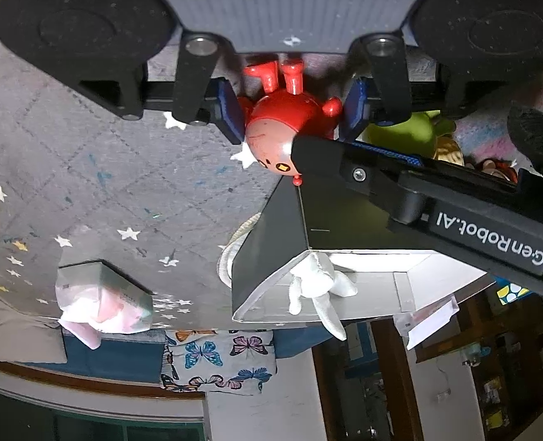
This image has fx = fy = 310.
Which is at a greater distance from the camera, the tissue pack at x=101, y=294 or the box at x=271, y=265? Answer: The tissue pack
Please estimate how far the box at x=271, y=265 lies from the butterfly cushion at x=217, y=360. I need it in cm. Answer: 155.2 cm
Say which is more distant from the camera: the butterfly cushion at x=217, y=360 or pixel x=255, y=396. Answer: Pixel x=255, y=396
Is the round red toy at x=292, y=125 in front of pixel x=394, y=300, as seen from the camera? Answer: Yep
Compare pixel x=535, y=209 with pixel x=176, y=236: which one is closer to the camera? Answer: Pixel x=535, y=209
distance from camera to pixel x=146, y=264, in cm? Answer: 34.3 cm
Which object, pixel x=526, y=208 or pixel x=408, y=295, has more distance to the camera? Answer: Pixel x=408, y=295
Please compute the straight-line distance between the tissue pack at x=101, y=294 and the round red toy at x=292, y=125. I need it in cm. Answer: 30.1 cm
